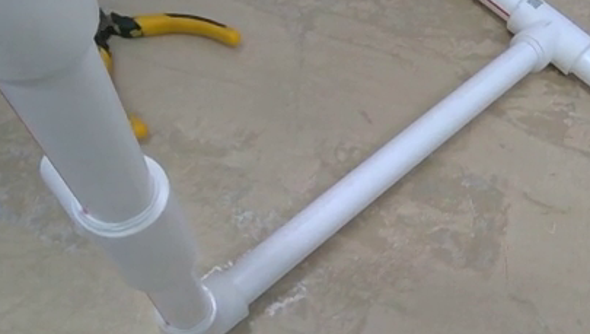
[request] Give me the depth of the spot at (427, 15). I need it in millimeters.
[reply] 534 millimeters
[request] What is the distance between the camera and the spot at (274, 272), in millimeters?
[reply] 388 millimeters
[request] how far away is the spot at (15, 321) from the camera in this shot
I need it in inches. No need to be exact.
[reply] 15 inches
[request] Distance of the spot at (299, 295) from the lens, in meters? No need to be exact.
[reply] 0.40 meters
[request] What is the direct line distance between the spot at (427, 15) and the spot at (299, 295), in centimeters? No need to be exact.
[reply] 27 centimeters
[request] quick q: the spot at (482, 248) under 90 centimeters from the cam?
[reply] yep
